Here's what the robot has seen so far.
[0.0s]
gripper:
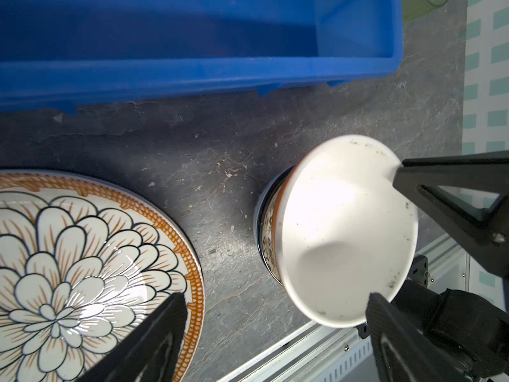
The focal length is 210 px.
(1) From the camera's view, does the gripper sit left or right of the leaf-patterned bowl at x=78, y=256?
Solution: right
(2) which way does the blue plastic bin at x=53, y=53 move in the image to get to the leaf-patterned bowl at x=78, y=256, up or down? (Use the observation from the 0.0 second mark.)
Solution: down
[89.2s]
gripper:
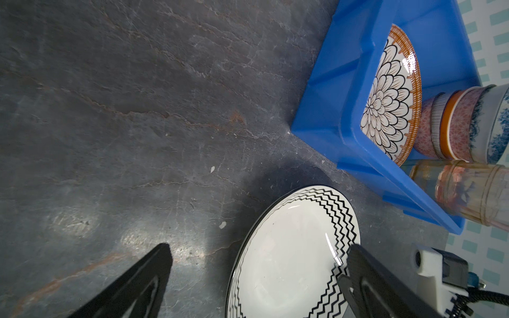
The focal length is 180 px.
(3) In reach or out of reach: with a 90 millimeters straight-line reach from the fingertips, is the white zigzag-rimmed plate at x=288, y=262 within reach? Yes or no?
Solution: No.
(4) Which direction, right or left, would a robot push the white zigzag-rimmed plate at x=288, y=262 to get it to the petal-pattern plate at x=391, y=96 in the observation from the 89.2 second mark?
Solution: right
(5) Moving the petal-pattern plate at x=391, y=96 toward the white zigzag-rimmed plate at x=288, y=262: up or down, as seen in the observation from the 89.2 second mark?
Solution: down
